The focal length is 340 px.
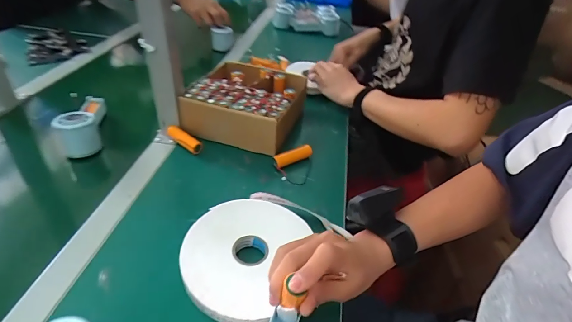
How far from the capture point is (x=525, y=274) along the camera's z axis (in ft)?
1.03

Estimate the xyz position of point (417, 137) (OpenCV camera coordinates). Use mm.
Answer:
(223, -40, 578)

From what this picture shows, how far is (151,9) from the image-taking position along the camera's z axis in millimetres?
775

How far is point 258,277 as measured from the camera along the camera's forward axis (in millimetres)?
381

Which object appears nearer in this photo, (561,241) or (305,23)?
(561,241)

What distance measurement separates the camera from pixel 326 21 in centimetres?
116.5

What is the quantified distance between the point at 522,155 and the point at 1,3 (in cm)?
160.6

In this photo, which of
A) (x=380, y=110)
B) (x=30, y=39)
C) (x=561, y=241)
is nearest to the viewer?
(x=561, y=241)

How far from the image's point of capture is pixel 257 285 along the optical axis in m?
0.37

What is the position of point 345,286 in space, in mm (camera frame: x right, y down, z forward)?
(57, 120, 323)

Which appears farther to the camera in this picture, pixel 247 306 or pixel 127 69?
pixel 127 69

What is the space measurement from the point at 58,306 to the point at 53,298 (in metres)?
0.02

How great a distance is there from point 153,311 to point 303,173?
0.30m

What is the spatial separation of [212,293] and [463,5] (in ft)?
1.87

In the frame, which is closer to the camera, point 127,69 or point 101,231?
point 101,231

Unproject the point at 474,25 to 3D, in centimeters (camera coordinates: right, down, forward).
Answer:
(28.4, -20.4, 51.1)

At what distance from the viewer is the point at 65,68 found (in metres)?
0.86

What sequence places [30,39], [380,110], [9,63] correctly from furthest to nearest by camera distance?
1. [30,39]
2. [9,63]
3. [380,110]

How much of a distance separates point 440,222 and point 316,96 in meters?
0.43

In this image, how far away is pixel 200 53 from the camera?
1.13m

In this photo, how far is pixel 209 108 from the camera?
567 millimetres

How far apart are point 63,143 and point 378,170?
2.040 ft

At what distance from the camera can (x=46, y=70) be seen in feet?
2.74
